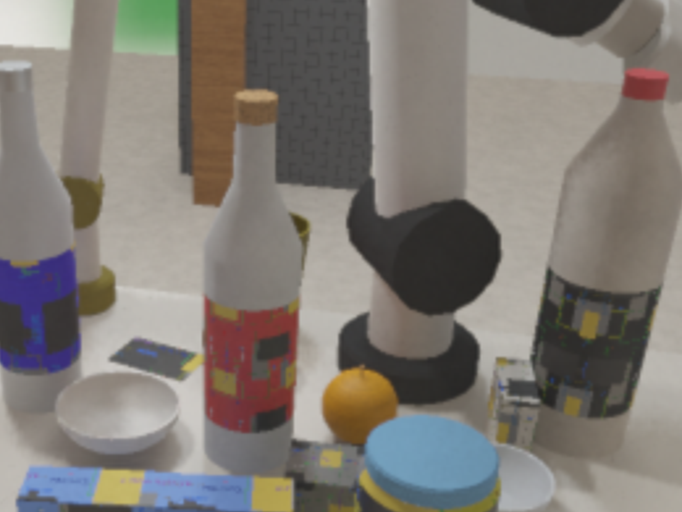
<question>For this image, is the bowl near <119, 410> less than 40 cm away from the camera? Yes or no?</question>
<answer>no</answer>
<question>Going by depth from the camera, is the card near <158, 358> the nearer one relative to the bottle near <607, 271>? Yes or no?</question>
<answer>no</answer>
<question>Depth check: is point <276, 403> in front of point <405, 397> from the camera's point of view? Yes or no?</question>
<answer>yes</answer>
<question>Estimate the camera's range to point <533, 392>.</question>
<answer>It's 78.5 cm away.</answer>
